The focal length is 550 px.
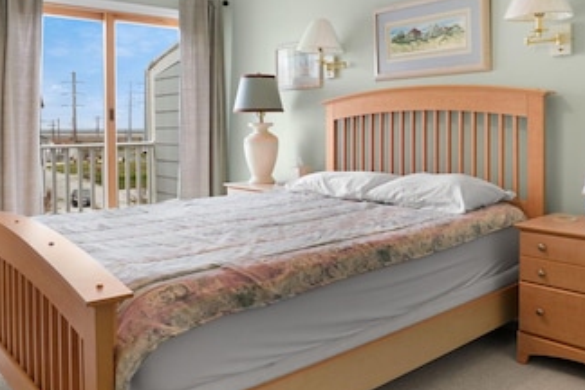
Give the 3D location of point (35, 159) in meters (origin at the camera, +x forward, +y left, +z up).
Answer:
(4.56, 1.95, 0.29)

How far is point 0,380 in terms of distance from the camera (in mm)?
2814

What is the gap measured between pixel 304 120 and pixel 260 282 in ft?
10.0

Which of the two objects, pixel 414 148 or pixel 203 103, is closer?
pixel 414 148

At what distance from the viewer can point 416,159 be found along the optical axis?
11.9ft

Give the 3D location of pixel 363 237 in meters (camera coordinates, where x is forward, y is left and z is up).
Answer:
(2.29, -0.30, -0.17)

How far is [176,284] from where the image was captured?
1703 mm

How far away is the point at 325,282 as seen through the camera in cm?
199

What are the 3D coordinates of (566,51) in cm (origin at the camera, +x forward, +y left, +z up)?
(280, -149, 78)

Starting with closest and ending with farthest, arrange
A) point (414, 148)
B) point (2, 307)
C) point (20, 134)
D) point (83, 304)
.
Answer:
point (83, 304) < point (2, 307) < point (414, 148) < point (20, 134)

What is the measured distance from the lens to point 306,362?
199cm

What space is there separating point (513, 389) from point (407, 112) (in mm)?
1934

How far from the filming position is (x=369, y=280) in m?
2.16

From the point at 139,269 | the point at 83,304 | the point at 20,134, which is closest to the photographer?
the point at 83,304

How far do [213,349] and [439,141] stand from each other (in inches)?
88.9

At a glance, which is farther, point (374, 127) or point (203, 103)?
point (203, 103)

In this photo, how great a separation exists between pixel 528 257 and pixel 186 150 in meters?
3.53

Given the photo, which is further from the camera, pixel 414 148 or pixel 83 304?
pixel 414 148

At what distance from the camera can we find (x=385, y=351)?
2.22 meters

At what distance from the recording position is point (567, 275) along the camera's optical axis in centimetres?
239

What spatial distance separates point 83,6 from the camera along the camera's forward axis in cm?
497

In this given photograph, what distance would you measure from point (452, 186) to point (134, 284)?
1744 mm

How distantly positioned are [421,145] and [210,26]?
107 inches
